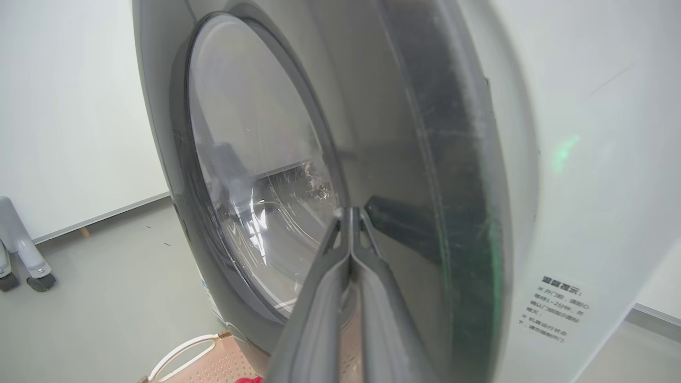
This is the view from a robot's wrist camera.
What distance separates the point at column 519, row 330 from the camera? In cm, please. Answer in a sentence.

Seen from the camera, the point at column 519, row 330 lies at a depth of 16.3 centimetres.

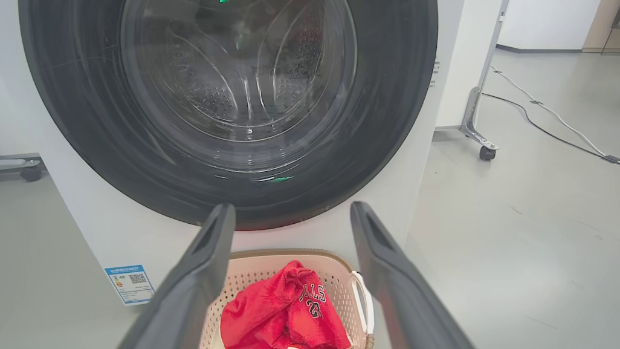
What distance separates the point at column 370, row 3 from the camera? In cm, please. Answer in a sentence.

Seen from the camera, the point at column 370, row 3 lies at a depth of 33.5 centimetres.

